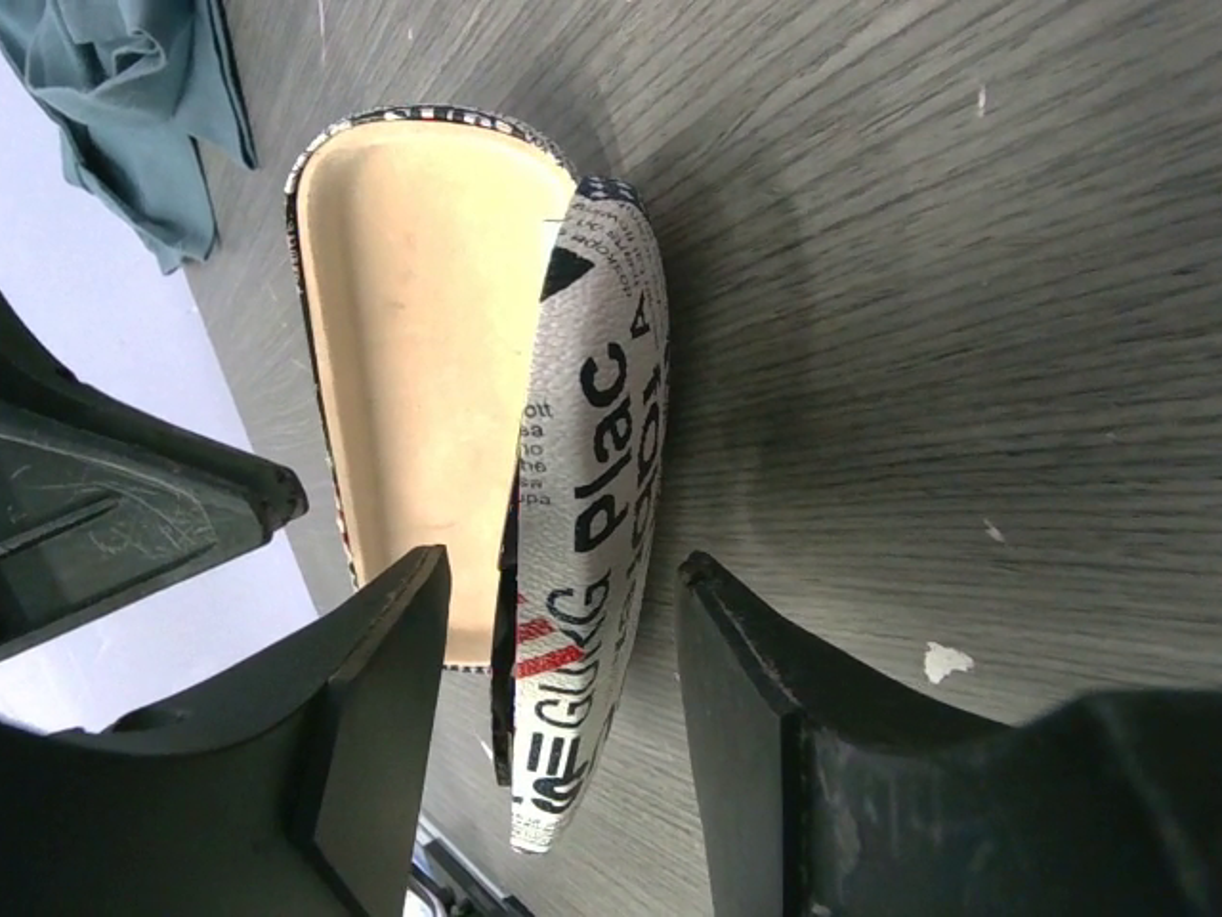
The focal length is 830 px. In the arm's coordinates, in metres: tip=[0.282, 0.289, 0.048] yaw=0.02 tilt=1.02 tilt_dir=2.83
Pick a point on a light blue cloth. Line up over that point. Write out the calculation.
Light blue cloth: at (125, 62)
Going straight down, the gripper lands at: (711, 503)
Gap right in the image ≈ -0.337 m
Gap up in the image ≈ 0.047 m
Image right, in the arm's axes = (cos(yaw), sin(yaw)) = (cos(0.02), sin(0.02)) = (1.000, 0.020)
Image up, in the arm's axes = (-sin(yaw), cos(yaw)) = (-0.020, 1.000)
Move = gap right × image right + gap up × image up = -0.337 × (1.000, 0.020) + 0.047 × (-0.020, 1.000) = (-0.338, 0.040) m
Goal = tip + move = (0.282, 0.289) + (-0.338, 0.040) = (-0.056, 0.329) m
Length of the move = √((-0.338)² + 0.040²) = 0.340 m
Lined up before the move (within 0.02 m)? 0.340 ≥ 0.02, so no
